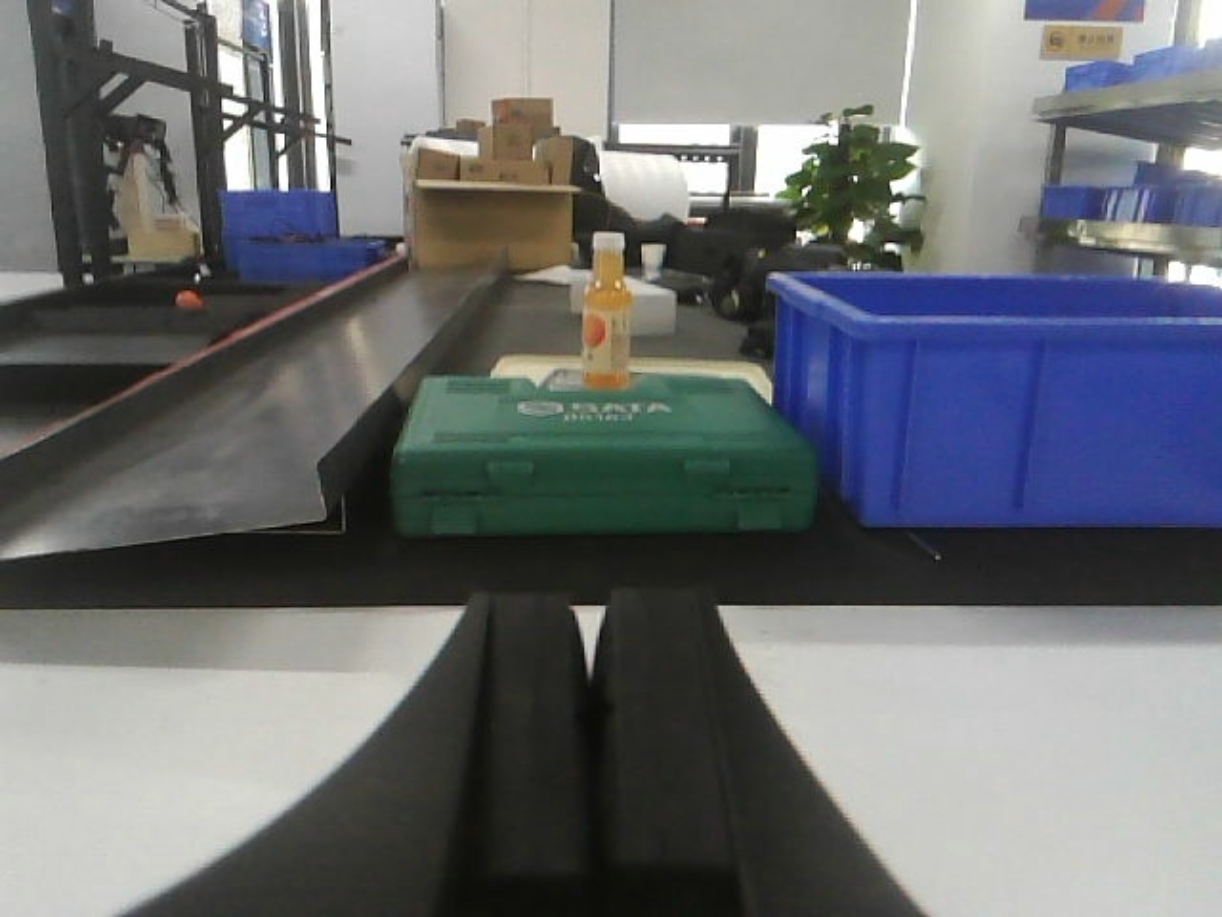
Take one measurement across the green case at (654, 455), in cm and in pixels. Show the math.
Physical size ~ 33.1 cm
Opposite edges: (394, 455), (814, 455)
Apparent size = 814 - 394 = 420 px
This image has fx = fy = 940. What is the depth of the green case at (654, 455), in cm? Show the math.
Depth = focal length * physical size / apparent size = 940 * 33.1 / 420 = 74.1 cm
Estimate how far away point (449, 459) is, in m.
0.731
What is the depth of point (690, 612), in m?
0.104
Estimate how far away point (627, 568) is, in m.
0.739
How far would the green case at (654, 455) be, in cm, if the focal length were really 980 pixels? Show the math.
Depth = focal length * physical size / apparent size = 980 * 33.1 / 420 = 77.2 cm
